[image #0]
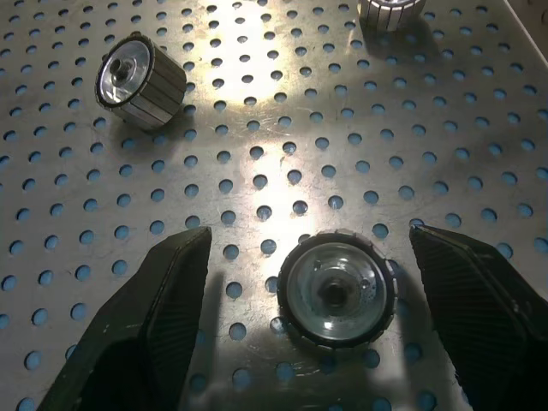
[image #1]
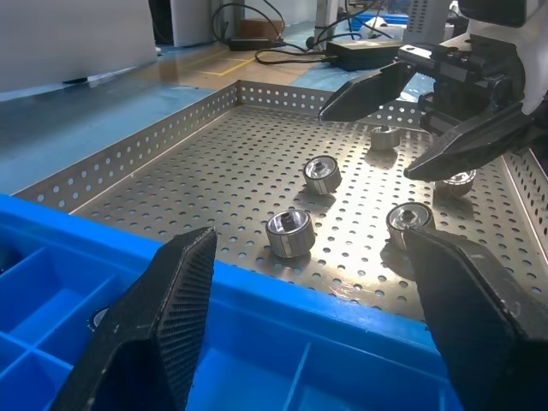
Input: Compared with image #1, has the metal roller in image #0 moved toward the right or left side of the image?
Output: Left
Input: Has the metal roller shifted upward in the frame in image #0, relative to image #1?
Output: Yes
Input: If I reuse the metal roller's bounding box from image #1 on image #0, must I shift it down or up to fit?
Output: Up
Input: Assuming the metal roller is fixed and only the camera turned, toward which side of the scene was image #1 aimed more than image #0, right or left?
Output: Left
